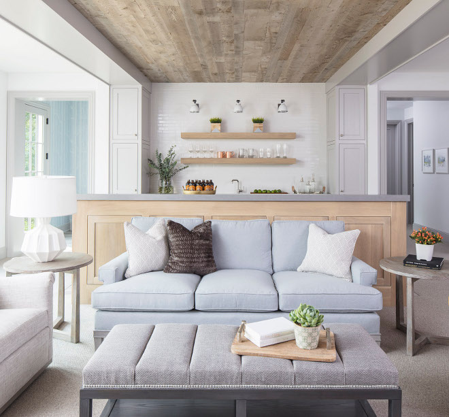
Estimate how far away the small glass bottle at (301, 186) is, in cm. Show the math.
Edge pixels: (301, 176), (301, 193)
Physical size ≈ 25.0 cm
Apparent size = 193 - 176 = 17 px
Focal length ≈ 430 px
Depth = focal length × physical size / apparent size = 430 × 25.0 / 17 = 632.4 cm
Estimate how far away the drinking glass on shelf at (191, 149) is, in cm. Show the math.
Edge pixels: (191, 143), (191, 157)
Physical size ≈ 22.5 cm
Apparent size = 157 - 143 = 14 px
Depth = focal length × physical size / apparent size = 430 × 22.5 / 14 = 691.1 cm
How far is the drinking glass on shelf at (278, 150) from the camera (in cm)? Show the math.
Edge pixels: (278, 143), (278, 157)
Physical size ≈ 21.1 cm
Apparent size = 157 - 143 = 14 px
Depth = focal length × physical size / apparent size = 430 × 21.1 / 14 = 648.1 cm
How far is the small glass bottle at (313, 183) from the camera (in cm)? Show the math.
Edge pixels: (312, 173), (314, 193)
Physical size ≈ 29.0 cm
Apparent size = √((314 - 312)² + (193 - 173)²) = 20 px
Depth = focal length × physical size / apparent size = 430 × 29.0 / 20 = 623.5 cm
